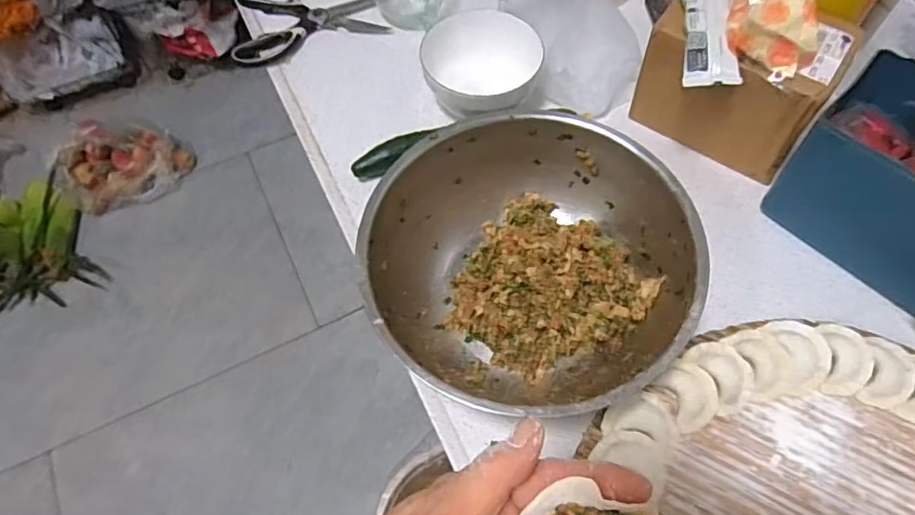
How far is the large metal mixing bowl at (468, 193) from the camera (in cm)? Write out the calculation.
Opposite edges: (357, 263), (710, 263)
True size: about 30.1 cm
Size in pixels = 710 - 357 = 353 px
Focal length: about 560 px
Depth = focal length * true size / size in pixels = 560 * 30.1 / 353 = 47.8 cm
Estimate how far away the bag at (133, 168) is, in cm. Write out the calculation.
Opposite edges: (57, 183), (188, 146)
True size: about 35.4 cm
Size in pixels = sqrt((188 - 57)^2 + (183 - 146)^2) = 136 px
Depth = focal length * true size / size in pixels = 560 * 35.4 / 136 = 145.8 cm
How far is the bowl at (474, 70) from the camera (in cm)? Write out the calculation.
Opposite edges: (419, 60), (543, 60)
True size: about 13.4 cm
Size in pixels = 543 - 419 = 124 px
Depth = focal length * true size / size in pixels = 560 * 13.4 / 124 = 60.5 cm
